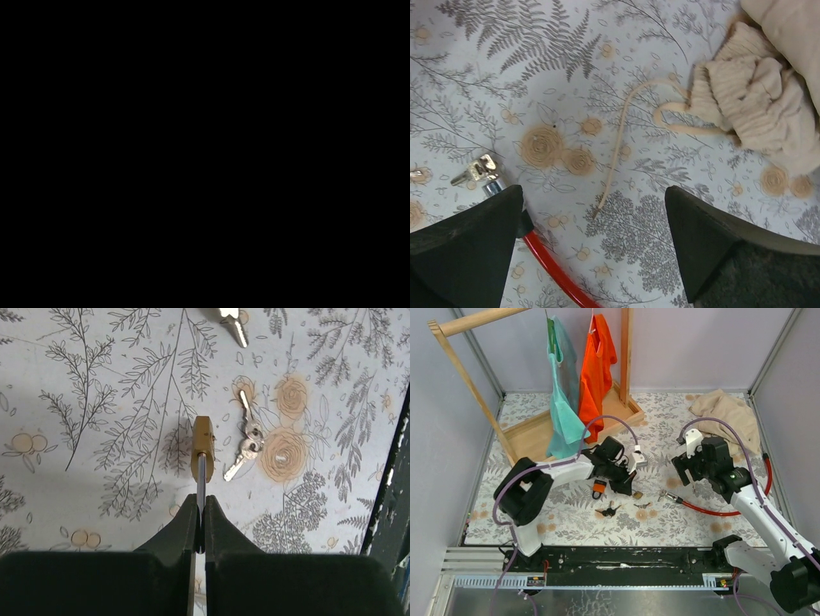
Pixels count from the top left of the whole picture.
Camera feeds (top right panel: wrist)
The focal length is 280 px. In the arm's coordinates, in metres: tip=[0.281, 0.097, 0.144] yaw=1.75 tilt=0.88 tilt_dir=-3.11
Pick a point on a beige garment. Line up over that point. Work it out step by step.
Beige garment: at (770, 122)
Spot straight below the gripper: (571, 173)
Offset right in the image ≈ 0.179 m
Offset up in the image ≈ 0.048 m
Image right, in the arm's axes = (cos(yaw), sin(yaw)) = (cos(1.75), sin(1.75)) = (-0.178, 0.984)
Image up, in the arm's axes = (-sin(yaw), cos(yaw)) = (-0.984, -0.178)
Move = offset right × image right + offset up × image up = 0.179 × (-0.178, 0.984) + 0.048 × (-0.984, -0.178) = (-0.079, 0.168) m
New position = tip + move = (0.281, 0.097) + (-0.079, 0.168) = (0.202, 0.265) m
Length of the move = √((-0.079)² + 0.168²) = 0.186 m
Lined up already (within 0.02 m)? 0.186 ≥ 0.02, so no
